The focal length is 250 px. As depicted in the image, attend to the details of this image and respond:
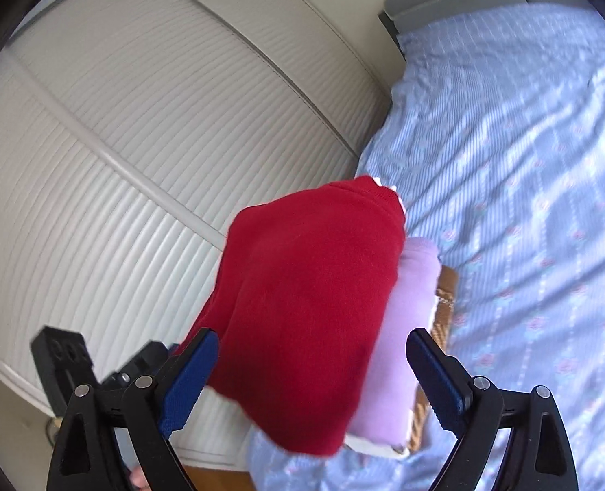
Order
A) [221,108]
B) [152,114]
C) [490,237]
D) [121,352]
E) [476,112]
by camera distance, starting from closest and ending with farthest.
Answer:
1. [490,237]
2. [476,112]
3. [121,352]
4. [152,114]
5. [221,108]

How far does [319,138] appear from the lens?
1258mm

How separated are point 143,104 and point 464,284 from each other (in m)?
1.101

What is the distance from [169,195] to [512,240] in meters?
0.940

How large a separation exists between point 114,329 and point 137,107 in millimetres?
790

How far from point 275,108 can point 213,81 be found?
334mm

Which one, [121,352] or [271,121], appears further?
[271,121]

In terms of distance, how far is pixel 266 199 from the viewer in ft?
3.459

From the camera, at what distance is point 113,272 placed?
0.627m

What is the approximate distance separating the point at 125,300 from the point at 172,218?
0.321m

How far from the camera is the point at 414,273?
235 mm

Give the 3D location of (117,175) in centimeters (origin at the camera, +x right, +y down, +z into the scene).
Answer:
(-60.7, -23.6, 63.6)

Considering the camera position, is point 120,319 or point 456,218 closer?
point 456,218

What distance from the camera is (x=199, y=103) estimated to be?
2.775ft

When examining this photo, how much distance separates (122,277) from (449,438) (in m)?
0.894

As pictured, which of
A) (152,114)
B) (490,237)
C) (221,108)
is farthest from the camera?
(221,108)

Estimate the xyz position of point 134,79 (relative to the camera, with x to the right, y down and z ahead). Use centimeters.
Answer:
(-66.8, -66.4, 65.2)

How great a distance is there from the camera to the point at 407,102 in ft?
2.583

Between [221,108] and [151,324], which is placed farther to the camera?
[221,108]

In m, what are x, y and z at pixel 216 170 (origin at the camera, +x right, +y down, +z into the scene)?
(-0.334, -0.293, 0.905)

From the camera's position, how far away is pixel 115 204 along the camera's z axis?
2.080 ft

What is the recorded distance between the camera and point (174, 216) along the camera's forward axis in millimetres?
778

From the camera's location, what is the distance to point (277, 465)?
346 millimetres
